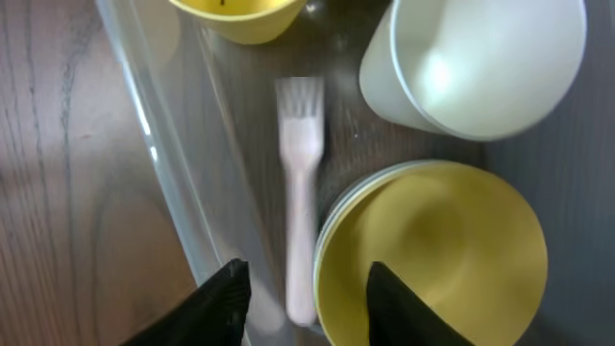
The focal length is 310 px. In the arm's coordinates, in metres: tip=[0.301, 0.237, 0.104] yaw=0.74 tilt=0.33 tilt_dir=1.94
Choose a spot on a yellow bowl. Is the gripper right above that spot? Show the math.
Yellow bowl: pixel (431, 259)
Where the gripper would land: (284, 202)
Error right in the picture ≈ 0.095 m
Error up in the picture ≈ -0.035 m
Picture right, in the arm's axes = (cos(yaw), sin(yaw)) = (cos(0.74), sin(0.74)) = (0.738, 0.674)
Picture up, in the arm's axes = (-sin(yaw), cos(yaw)) = (-0.674, 0.738)
Move = error right * picture right + error up * picture up = 0.095 * (0.738, 0.674) + (-0.035) * (-0.674, 0.738) = (0.094, 0.038) m
Goal = tip + move = (0.301, 0.237) + (0.094, 0.038) = (0.395, 0.275) m
Distance to move = sqrt(0.094^2 + 0.038^2) = 0.101 m
Lined up (within 0.02 m)? 0.101 >= 0.02, so no
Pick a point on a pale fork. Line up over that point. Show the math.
Pale fork: pixel (301, 192)
Where the gripper would land: (284, 202)
Error right in the picture ≈ 0.011 m
Error up in the picture ≈ 0.008 m
Picture right, in the arm's axes = (cos(yaw), sin(yaw)) = (cos(0.74), sin(0.74)) = (0.738, 0.674)
Picture up, in the arm's axes = (-sin(yaw), cos(yaw)) = (-0.674, 0.738)
Move = error right * picture right + error up * picture up = 0.011 * (0.738, 0.674) + 0.008 * (-0.674, 0.738) = (0.003, 0.013) m
Goal = tip + move = (0.301, 0.237) + (0.003, 0.013) = (0.304, 0.250) m
Distance to move = sqrt(0.003^2 + 0.013^2) = 0.013 m
Lined up to begin with (within 0.02 m)? 0.013 < 0.02, so yes
